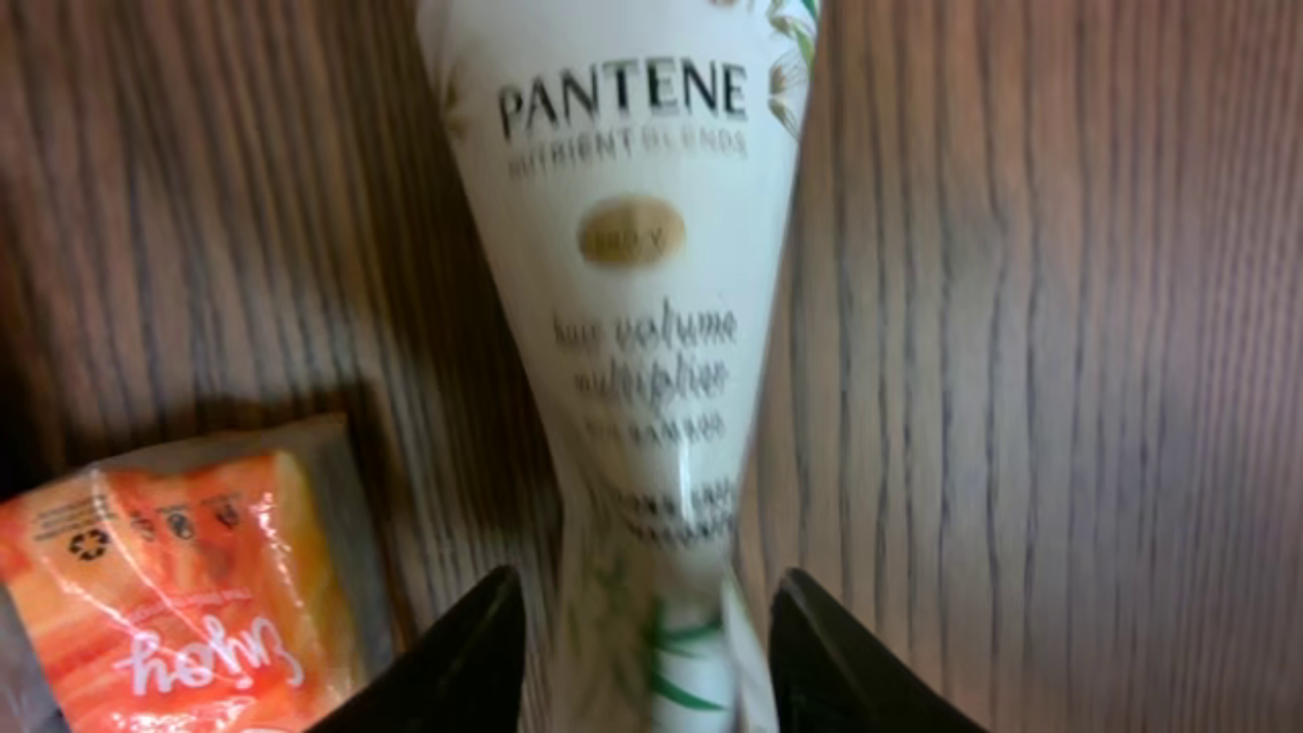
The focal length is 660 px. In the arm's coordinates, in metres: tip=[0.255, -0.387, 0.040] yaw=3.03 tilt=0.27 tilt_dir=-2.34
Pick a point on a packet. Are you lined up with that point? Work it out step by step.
Packet: pixel (200, 603)
Spot straight below the gripper: (644, 606)
Offset right in the picture ≈ -0.065 m
Offset up in the picture ≈ -0.002 m
Picture right, in the arm's axes = (cos(yaw), sin(yaw)) = (cos(3.03), sin(3.03)) = (-0.994, 0.111)
Picture up, in the arm's axes = (-sin(yaw), cos(yaw)) = (-0.111, -0.994)
Move = offset right × picture right + offset up × picture up = -0.065 × (-0.994, 0.111) + (-0.002) × (-0.111, -0.994) = (0.065, -0.005) m
New position = tip + move = (0.255, -0.387) + (0.065, -0.005) = (0.320, -0.392) m
Length of the move = √(0.065² + (-0.005)²) = 0.065 m
Lined up (within 0.02 m)? 0.065 ≥ 0.02, so no
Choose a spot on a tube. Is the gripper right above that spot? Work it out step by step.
Tube: pixel (621, 102)
Spot straight below the gripper: (644, 606)
Offset right in the picture ≈ -0.004 m
Offset up in the picture ≈ 0.066 m
Picture right, in the arm's axes = (cos(yaw), sin(yaw)) = (cos(3.03), sin(3.03)) = (-0.994, 0.111)
Picture up, in the arm's axes = (-sin(yaw), cos(yaw)) = (-0.111, -0.994)
Move = offset right × picture right + offset up × picture up = -0.004 × (-0.994, 0.111) + 0.066 × (-0.111, -0.994) = (-0.003, -0.066) m
New position = tip + move = (0.255, -0.387) + (-0.003, -0.066) = (0.252, -0.453) m
Length of the move = √((-0.003)² + (-0.066)²) = 0.066 m
Lined up (within 0.02 m)? 0.066 ≥ 0.02, so no
